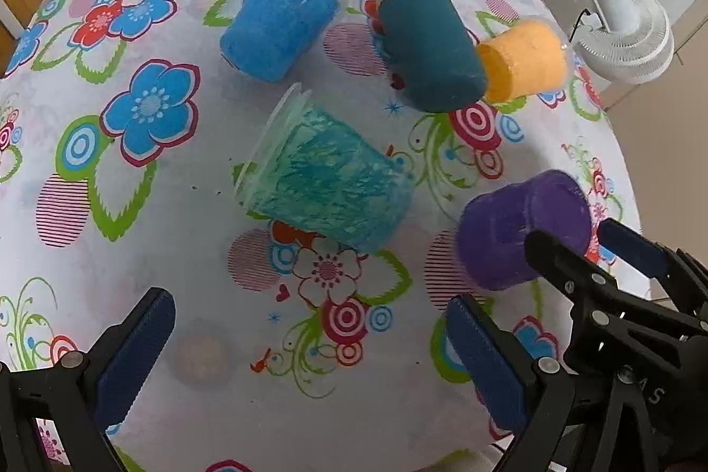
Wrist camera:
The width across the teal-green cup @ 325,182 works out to 3.1 in.
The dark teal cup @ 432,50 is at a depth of 7.7 in.
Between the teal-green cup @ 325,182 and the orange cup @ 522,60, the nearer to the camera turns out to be the teal-green cup.
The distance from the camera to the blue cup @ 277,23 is 7.6 in.
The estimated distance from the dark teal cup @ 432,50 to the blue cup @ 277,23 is 4.2 in.
